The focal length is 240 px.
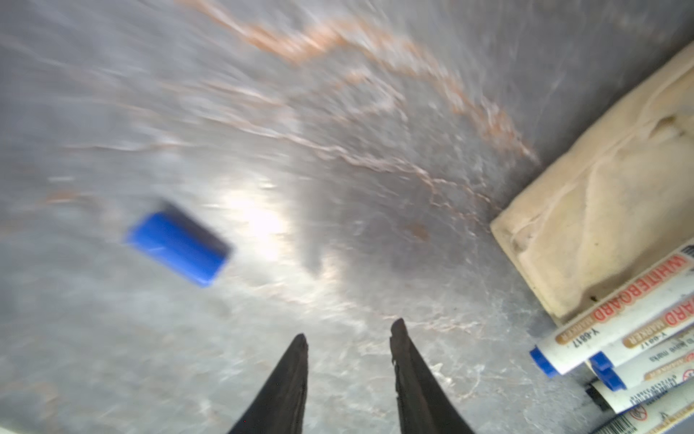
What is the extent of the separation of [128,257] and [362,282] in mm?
107

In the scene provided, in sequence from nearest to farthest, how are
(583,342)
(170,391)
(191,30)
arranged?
(191,30) < (583,342) < (170,391)

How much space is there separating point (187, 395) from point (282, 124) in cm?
15.5

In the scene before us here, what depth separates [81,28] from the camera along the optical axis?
0.081m

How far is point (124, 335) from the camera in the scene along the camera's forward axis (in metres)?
0.124

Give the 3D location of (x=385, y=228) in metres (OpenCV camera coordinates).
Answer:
(0.015, 0.008, 0.108)

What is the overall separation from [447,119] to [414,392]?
0.086 metres

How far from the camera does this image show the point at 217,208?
0.337 feet

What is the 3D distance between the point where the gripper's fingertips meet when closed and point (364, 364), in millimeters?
53

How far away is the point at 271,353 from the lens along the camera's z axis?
13.1cm

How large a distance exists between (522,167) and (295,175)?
0.307 feet

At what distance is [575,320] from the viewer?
0.116 m

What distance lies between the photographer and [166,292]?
4.57 inches

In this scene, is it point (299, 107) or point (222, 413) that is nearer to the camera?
point (299, 107)

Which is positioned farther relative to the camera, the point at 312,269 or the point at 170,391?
the point at 170,391

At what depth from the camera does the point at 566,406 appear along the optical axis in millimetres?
155

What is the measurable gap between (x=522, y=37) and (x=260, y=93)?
0.312 feet

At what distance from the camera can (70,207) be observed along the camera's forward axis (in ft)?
0.332

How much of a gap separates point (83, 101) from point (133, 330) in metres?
0.102

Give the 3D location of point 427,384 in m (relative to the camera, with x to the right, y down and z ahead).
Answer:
(0.021, 0.045, 0.067)

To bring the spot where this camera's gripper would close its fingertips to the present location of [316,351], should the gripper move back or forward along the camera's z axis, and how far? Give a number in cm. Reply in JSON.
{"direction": "forward", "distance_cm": 3.7}

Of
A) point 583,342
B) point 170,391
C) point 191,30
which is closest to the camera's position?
point 191,30

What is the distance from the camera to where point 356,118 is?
0.093 m

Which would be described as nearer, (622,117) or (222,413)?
(622,117)

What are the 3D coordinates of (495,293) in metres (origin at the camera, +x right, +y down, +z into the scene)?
(0.073, 0.040, 0.122)

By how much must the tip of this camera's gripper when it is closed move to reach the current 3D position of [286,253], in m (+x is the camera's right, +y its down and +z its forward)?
(-0.028, -0.031, 0.017)

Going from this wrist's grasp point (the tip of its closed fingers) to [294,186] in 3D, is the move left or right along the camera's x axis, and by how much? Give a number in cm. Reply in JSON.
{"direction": "left", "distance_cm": 2.2}
